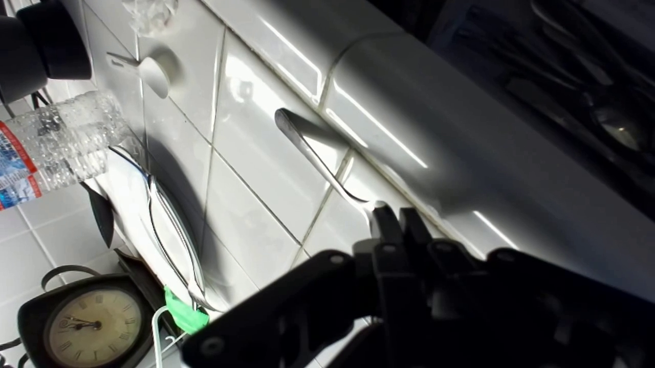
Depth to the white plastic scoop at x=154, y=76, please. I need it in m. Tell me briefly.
It's 0.309 meters away.
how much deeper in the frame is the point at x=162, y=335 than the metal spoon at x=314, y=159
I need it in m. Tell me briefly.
Around 0.384 meters, I think.
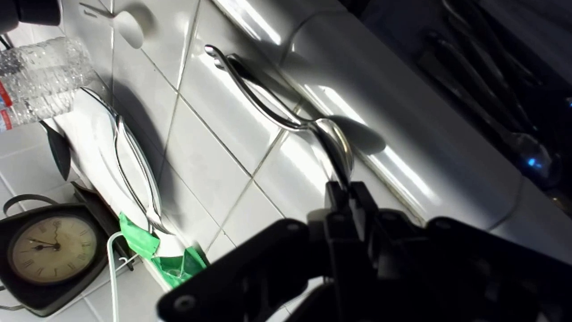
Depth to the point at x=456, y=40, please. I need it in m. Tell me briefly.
It's 0.300 meters away.
